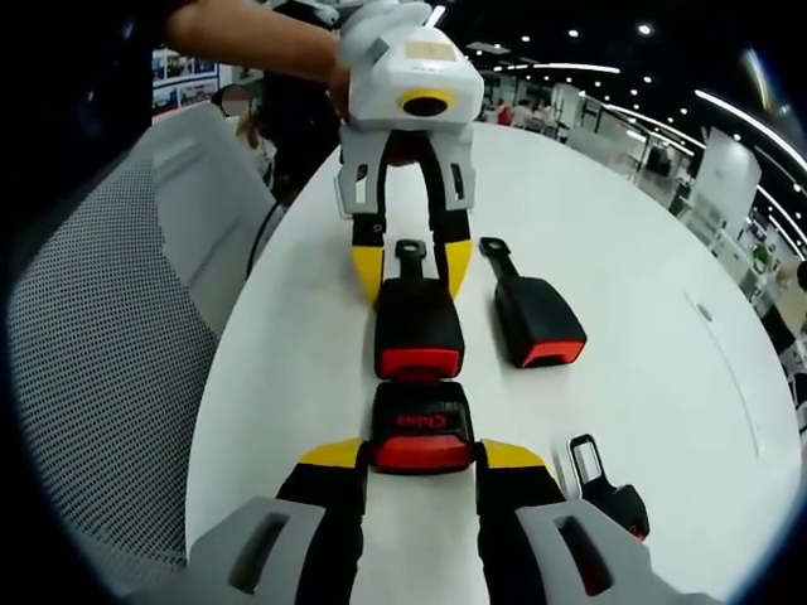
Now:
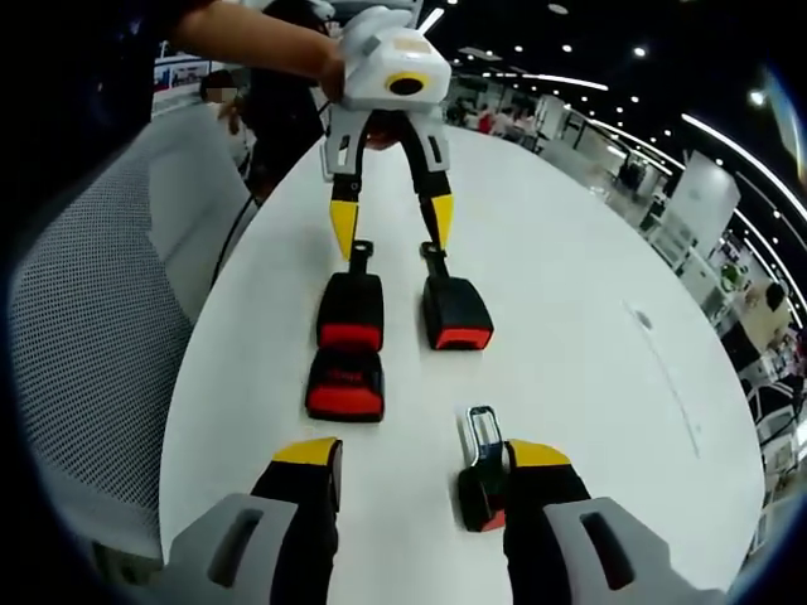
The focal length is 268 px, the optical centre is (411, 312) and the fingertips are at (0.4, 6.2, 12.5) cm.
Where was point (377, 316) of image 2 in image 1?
[453, 336]
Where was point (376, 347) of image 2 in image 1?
[453, 371]
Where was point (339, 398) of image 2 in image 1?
[421, 450]
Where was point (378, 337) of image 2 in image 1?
[456, 360]
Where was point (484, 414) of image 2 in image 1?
[584, 444]
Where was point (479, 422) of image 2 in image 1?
[579, 456]
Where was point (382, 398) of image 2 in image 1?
[473, 441]
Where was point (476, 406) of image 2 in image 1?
[575, 436]
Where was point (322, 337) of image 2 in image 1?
[382, 363]
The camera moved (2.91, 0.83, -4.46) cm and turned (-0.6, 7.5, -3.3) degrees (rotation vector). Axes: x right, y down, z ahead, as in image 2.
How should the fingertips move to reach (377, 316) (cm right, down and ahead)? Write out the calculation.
Same point in image 1: (453, 336)
Lens distortion: small
With the camera's turn undone = (453, 336) rotated by (0.6, -7.5, 3.3) degrees = (416, 334)
Shift in x = 416 − 377 = 39 px
Pixels from centre = 416 − 411 = 5 px
Depth = (focal length × move right − pixels from centre × move ahead) ÷ shift = (268 × 2.91 − 5 × (-4.46)) ÷ 39 = (779.88 − (-22.3)) ÷ 39 = 802.18 ÷ 39 = 20.6 cm
Right of the camera = (x − centre x) × depth ÷ focal length = (377 − 411) × 20.6 ÷ 268 = -2.6 cm
Down from the camera = (y − centre y) × depth ÷ focal length = (316 − 312) × 20.6 ÷ 268 = 0.3 cm
Offset = (right, down, depth) − fingertips = (-2.6, 0.3, 20.6) − (0.4, 6.2, 12.5) = (-3.0, -5.9, 8.1) cm
Between the fingers? no
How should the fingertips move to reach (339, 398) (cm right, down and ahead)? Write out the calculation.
Same point in image 1: (421, 450)
Lens distortion: too large to triangulate
Estimated depth ≈ 15.3 cm
Right of the camera ≈ -4.4 cm
Down from the camera ≈ 5.2 cm
Offset = (right, down, depth) − fingertips = (-4.4, 5.2, 15.3) − (0.4, 6.2, 12.5) = (-4.8, -1.0, 2.8) cm
Between the fingers? no
